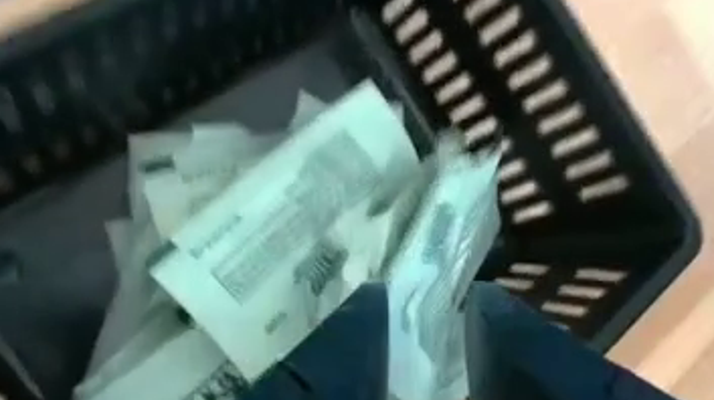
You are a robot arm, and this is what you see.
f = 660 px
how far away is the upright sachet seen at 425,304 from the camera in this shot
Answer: Roughly 12.9 cm
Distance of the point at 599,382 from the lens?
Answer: Roughly 7.0 cm
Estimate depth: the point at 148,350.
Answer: Roughly 12.7 cm
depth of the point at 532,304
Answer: Roughly 16.2 cm
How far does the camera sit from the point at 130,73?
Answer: Roughly 13.3 cm
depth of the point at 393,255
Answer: Roughly 12.9 cm
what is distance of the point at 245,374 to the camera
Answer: Roughly 12.3 cm
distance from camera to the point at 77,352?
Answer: Roughly 14.6 cm
